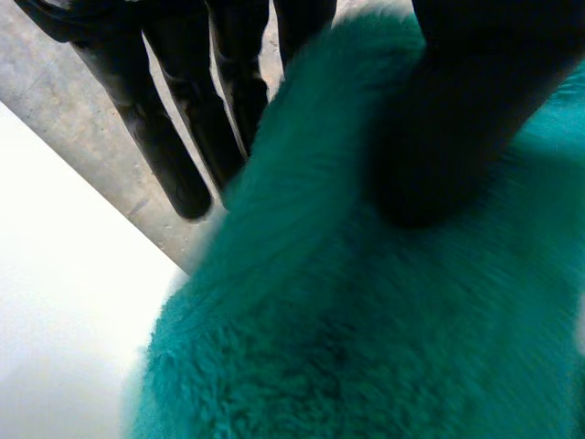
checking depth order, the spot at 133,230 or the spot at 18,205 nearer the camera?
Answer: The spot at 18,205
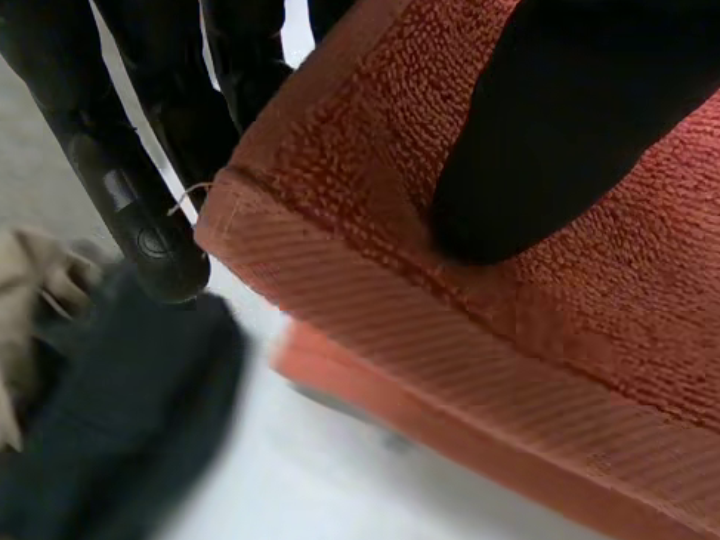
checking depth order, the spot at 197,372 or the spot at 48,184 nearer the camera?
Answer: The spot at 197,372
